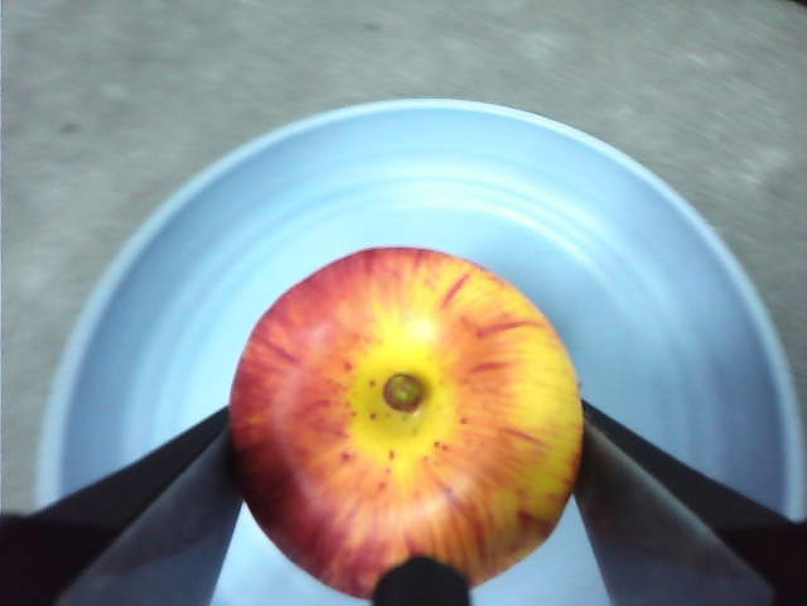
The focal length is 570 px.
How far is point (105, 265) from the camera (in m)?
0.202
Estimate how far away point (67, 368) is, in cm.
16.8
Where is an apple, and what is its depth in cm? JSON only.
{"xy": [407, 410], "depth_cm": 9.9}
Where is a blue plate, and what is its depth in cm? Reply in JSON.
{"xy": [662, 322], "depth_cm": 17.6}
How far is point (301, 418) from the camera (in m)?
0.099
